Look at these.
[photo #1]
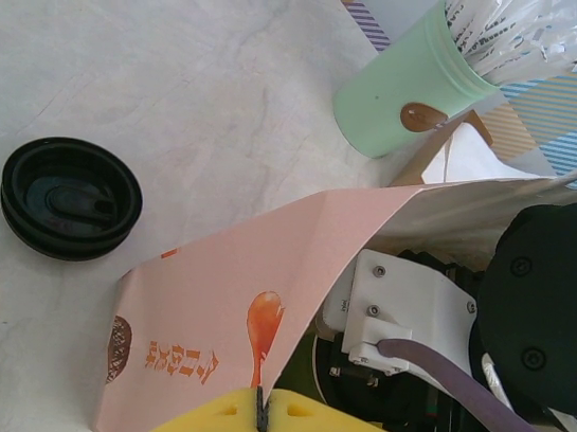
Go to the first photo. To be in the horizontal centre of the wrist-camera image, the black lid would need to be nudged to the right.
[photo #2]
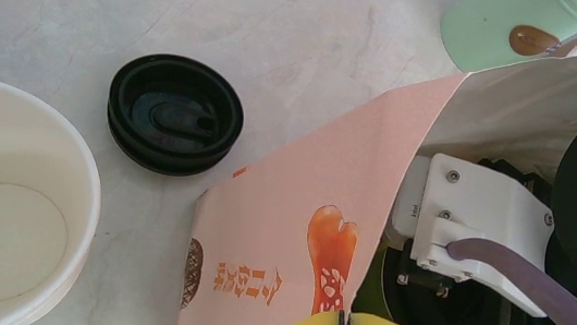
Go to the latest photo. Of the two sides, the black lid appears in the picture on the left.
